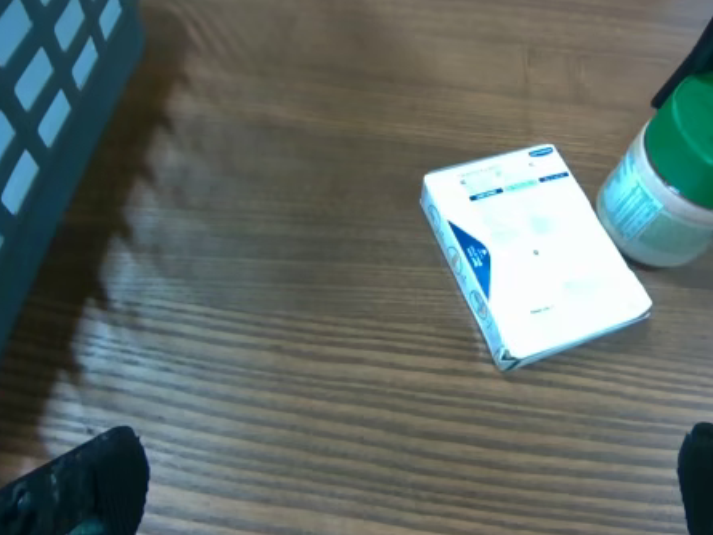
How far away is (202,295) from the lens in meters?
0.27

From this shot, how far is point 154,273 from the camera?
0.892ft

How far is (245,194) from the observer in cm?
29.5

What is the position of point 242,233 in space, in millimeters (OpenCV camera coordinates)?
(-59, -18, 283)

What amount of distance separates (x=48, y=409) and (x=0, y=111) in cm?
12.4

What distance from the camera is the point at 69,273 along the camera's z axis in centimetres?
27.2

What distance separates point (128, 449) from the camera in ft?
0.31

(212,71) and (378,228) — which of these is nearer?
(378,228)

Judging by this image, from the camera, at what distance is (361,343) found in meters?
0.25

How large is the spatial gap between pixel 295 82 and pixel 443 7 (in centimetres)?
13.1

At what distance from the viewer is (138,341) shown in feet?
0.84

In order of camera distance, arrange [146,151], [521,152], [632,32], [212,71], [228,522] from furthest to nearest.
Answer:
[632,32] → [212,71] → [146,151] → [521,152] → [228,522]

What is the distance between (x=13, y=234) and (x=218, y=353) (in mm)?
97

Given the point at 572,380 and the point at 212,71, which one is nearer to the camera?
the point at 572,380

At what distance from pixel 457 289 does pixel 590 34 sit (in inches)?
9.46

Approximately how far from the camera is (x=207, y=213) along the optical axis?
289 mm

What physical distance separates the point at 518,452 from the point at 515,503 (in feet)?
0.07

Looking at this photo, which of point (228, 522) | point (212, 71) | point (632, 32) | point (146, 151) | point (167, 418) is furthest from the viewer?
point (632, 32)

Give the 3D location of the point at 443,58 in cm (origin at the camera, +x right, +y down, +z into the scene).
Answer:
(5.9, -14.2, 34.9)

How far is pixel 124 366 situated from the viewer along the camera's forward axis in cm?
25.0

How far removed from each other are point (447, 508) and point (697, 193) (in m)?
0.18

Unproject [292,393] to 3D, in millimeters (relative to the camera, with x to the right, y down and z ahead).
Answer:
(-29, 57, 242)

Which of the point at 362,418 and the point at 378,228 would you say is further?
the point at 378,228
